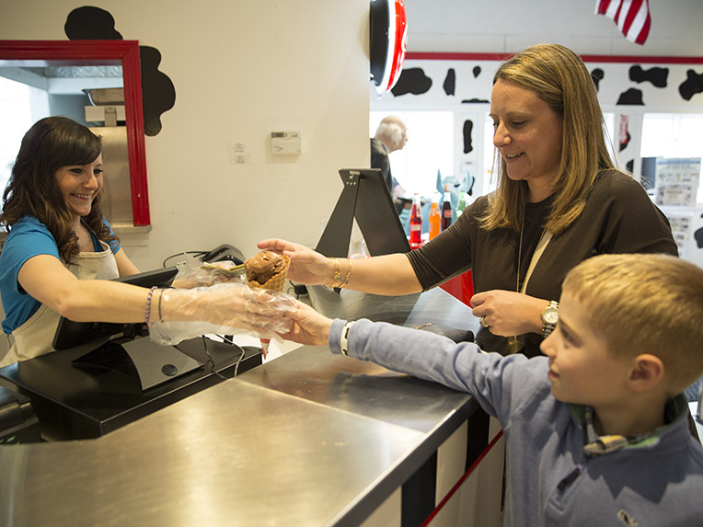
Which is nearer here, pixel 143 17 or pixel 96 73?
pixel 143 17

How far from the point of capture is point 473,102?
19.6ft

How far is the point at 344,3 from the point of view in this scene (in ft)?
11.1

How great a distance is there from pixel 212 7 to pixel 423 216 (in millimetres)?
2582

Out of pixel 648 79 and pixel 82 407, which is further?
pixel 648 79

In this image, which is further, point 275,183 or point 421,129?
point 421,129

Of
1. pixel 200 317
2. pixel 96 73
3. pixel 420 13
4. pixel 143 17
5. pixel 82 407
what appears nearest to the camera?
pixel 82 407

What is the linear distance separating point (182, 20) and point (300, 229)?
1.58m

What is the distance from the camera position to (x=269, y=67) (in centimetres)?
344

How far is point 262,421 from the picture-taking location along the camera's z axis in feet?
3.35

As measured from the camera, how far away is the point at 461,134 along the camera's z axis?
6115mm

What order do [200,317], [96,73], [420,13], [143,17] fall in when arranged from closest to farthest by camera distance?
[200,317], [143,17], [96,73], [420,13]

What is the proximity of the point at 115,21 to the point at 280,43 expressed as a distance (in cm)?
106

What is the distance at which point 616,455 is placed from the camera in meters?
0.85

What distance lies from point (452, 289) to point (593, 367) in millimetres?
2394

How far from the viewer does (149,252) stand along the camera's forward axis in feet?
11.8

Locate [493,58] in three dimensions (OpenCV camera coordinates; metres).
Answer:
(1.66, -2.40, 5.92)

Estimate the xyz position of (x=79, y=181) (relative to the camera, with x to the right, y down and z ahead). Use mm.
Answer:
(-972, -292, 1785)

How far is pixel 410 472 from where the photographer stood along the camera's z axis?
92 cm

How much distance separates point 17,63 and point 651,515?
13.2 feet

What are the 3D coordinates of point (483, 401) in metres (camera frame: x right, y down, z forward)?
(0.29, 0.30, 1.12)

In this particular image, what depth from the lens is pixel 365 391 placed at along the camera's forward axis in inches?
44.9

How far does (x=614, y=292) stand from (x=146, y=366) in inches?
39.4
